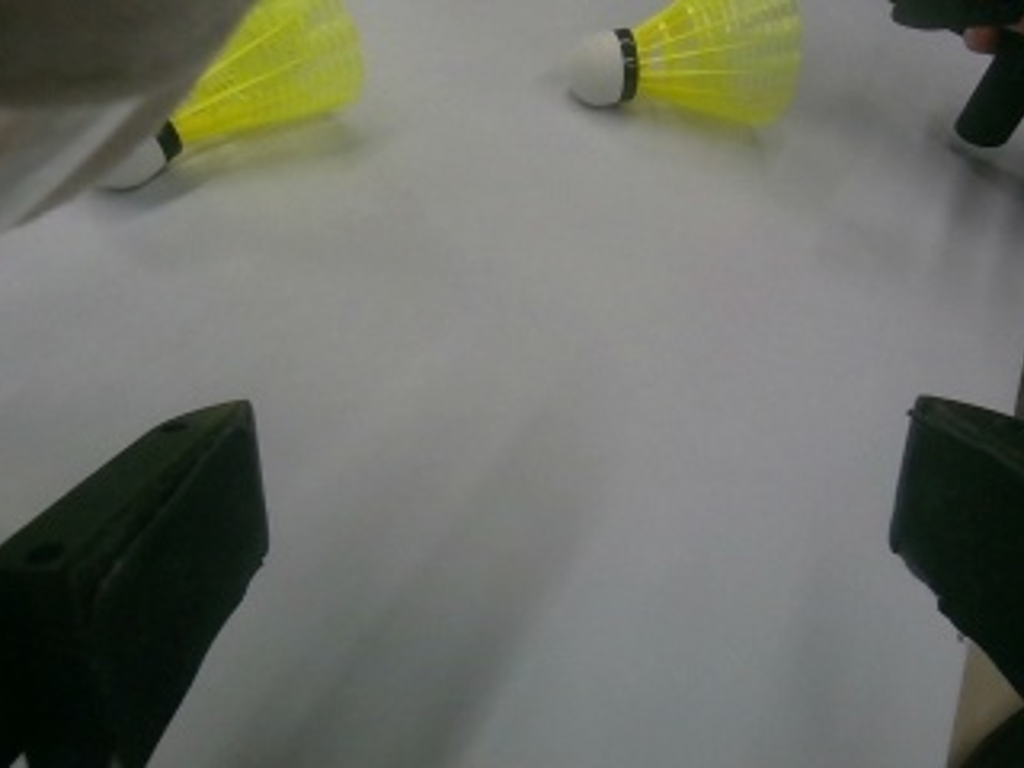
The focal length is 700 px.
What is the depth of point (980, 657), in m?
0.17
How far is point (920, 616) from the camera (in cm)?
16.9
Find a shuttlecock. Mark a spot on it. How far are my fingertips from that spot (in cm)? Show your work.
Where the fingertips would meet: pixel (568, 430), depth ≈ 11.4 cm
Shuttlecock: pixel (708, 59), depth ≈ 25.9 cm
Ahead = object depth - fingertip depth = 25.9 - 11.4 = 14.5 cm
Right of the fingertips ≈ 6.5 cm
Down from the fingertips ≈ -12.9 cm
Straight-line distance = √(ahead² + right² + down²) = √(14.5² + 6.5² + (-12.9)²) = 20.5 cm
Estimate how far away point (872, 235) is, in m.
0.27
